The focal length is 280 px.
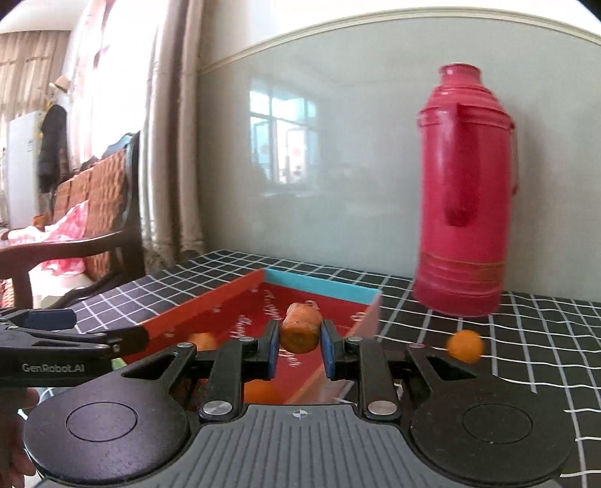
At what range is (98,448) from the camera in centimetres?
3.4

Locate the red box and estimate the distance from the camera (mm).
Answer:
[210, 304], 305 mm

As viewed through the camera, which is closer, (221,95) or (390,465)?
(390,465)

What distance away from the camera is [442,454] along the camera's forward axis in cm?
3.8

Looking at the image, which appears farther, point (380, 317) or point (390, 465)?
point (380, 317)

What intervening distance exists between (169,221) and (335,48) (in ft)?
1.919

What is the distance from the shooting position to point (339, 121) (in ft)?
1.693

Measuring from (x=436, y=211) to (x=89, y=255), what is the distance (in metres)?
0.821

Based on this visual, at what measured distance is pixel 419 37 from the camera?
380mm

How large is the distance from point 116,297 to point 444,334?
0.510 m

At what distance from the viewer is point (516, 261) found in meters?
0.391

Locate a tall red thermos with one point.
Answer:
(465, 195)

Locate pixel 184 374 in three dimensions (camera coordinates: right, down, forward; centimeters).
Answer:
(-3.3, 3.4, 7.2)

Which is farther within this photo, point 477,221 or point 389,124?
point 389,124

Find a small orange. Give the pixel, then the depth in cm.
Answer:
(464, 346), 23.0 cm

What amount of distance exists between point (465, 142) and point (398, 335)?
0.820 feet

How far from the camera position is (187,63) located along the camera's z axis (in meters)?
0.582

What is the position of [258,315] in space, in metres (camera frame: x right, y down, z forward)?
(-0.054, 0.076, 0.367)

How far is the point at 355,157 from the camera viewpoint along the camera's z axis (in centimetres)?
51.8

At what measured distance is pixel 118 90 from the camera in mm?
1121
